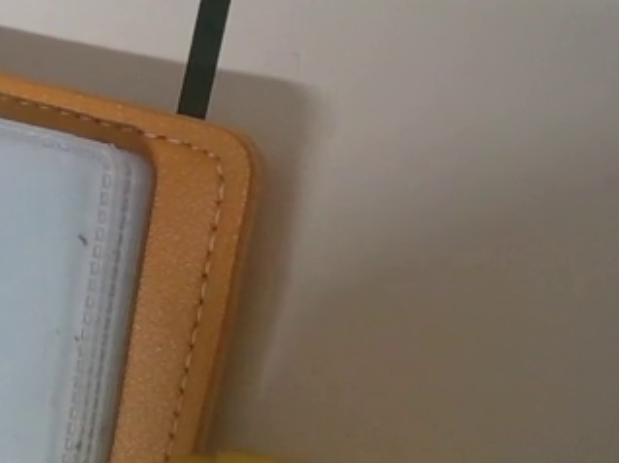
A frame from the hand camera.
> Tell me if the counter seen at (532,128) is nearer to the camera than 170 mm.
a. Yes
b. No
a
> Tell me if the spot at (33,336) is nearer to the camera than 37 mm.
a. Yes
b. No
b
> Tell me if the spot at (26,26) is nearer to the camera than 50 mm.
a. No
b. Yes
a
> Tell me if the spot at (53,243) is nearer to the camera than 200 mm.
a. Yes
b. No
a
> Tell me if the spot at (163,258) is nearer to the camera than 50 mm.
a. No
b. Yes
a
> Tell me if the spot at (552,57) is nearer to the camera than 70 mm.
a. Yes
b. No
b
